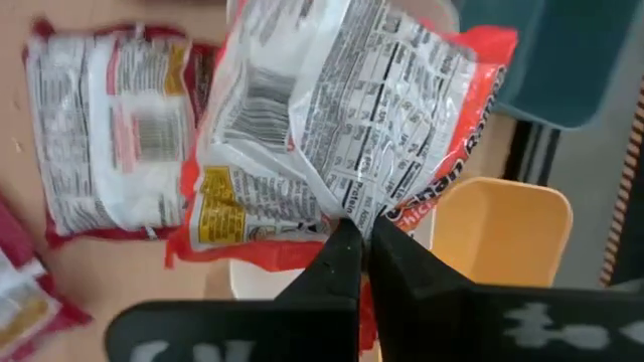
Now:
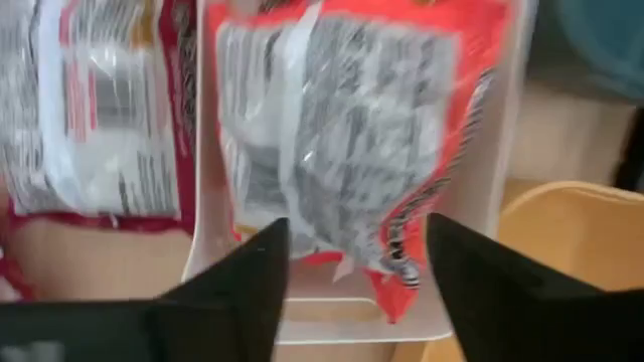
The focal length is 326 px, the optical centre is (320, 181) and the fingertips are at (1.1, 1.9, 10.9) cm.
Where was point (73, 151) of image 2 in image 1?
[121, 180]
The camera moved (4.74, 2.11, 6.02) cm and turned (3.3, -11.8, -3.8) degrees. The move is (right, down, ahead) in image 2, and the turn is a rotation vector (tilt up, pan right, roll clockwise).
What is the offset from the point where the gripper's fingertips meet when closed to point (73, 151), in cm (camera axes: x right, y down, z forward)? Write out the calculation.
In image 1: (121, 180)
Lens distortion: small
With the camera's turn undone = (121, 180) rotated by (-3.3, 11.8, 3.8) degrees = (204, 188)
Parallax in x = 204 - 73 = 131 px
Pixels from centre = 204 - 320 = -116 px
Depth = (focal length · move right - pixels from centre · move ahead) / parallax = (326 · 4.74 - (-116) · 6.02) / 131 = (1545.24 - (-698.32)) / 131 = 2243.56 / 131 = 17.1 cm
Right of the camera ≈ -13.1 cm
Down from the camera ≈ -1.6 cm
From the fingertips = (right, down, depth) - fingertips = (-13.1, -1.6, 17.1) - (1.1, 1.9, 10.9) = (-14.2, -3.5, 6.2) cm
Between the fingers? no
